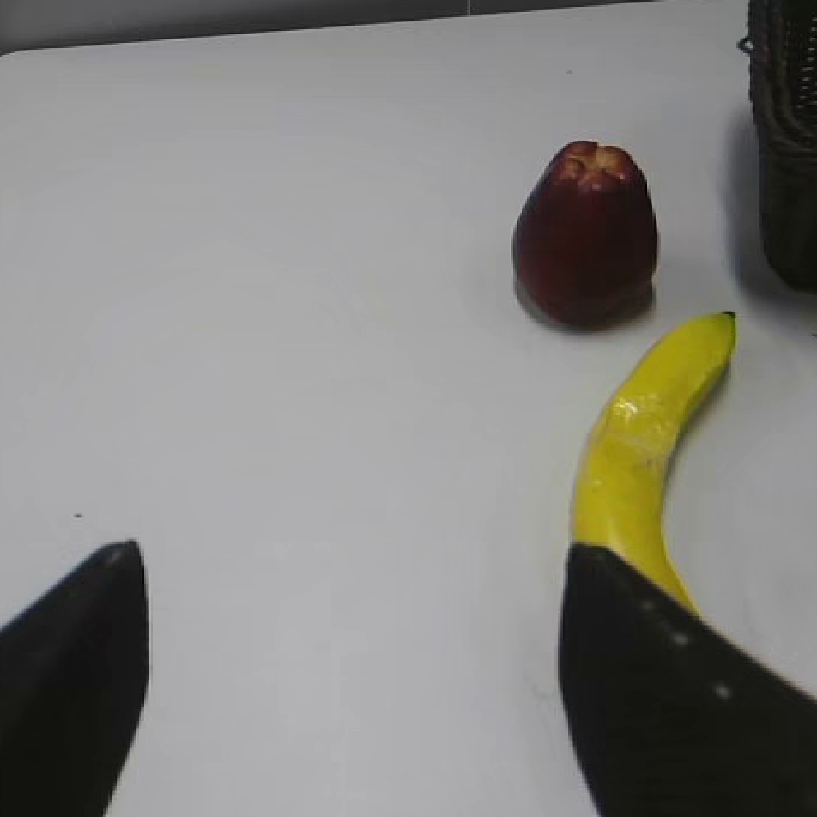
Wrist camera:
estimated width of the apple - 0.07m
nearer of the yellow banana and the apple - the yellow banana
